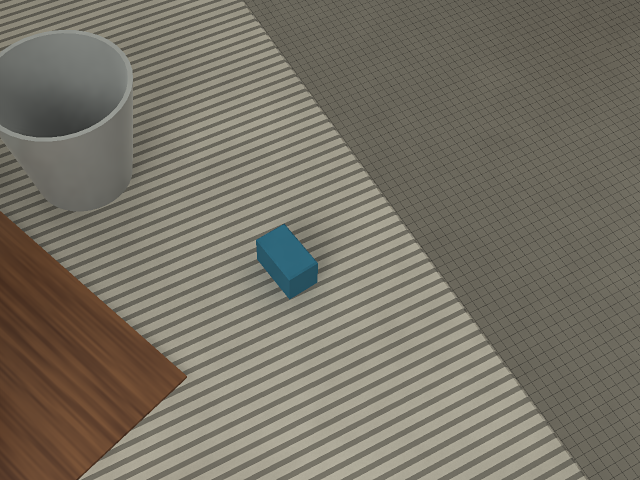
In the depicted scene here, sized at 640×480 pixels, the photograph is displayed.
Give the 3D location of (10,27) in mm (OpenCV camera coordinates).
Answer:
(-238, -163, 676)

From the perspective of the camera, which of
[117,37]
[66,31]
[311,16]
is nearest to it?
[66,31]

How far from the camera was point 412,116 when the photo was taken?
1804 millimetres

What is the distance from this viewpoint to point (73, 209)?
57.9cm

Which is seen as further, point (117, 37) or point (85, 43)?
point (117, 37)

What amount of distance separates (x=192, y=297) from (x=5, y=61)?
18.5cm

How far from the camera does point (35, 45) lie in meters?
0.551

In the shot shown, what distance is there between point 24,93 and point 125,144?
0.251 ft

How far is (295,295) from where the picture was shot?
0.547 m

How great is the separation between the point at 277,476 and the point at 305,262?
0.127m

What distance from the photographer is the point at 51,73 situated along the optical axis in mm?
569

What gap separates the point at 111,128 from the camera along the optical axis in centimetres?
52.0

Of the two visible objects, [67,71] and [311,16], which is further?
[311,16]

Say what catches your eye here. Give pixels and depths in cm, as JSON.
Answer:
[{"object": "block", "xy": [287, 261], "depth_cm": 53.3}]

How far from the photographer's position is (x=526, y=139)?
1.776 metres

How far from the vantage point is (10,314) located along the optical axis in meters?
0.535

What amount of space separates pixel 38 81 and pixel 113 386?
0.674ft

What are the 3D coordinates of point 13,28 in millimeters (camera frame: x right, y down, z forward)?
(-235, -162, 676)
